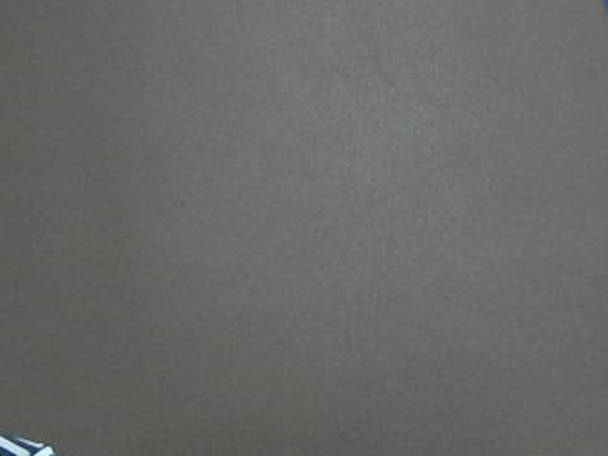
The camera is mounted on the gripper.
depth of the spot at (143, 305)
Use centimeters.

28.8 centimeters from the camera.

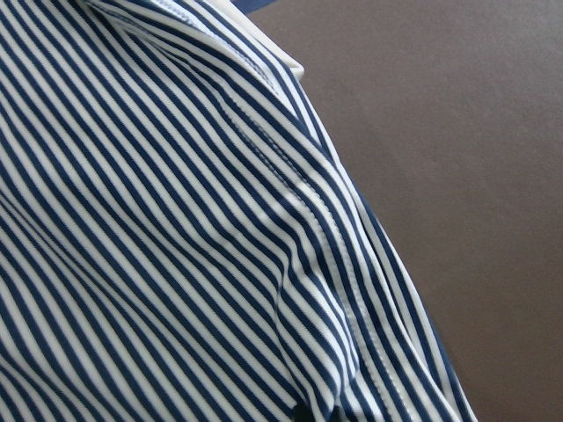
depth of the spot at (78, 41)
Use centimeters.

18.9 centimeters from the camera.

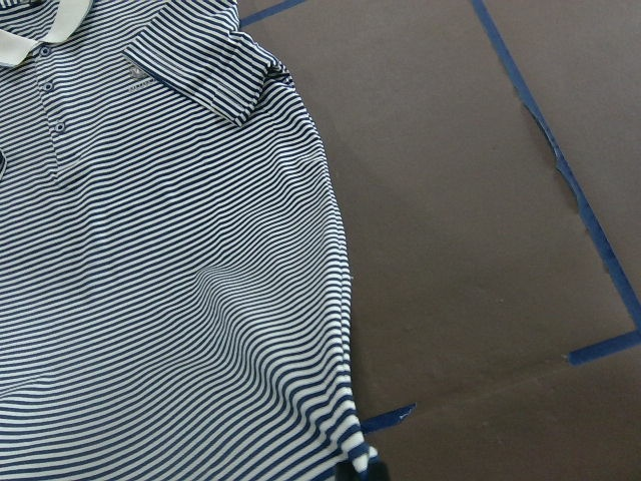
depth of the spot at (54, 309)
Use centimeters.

41.7 centimeters from the camera.

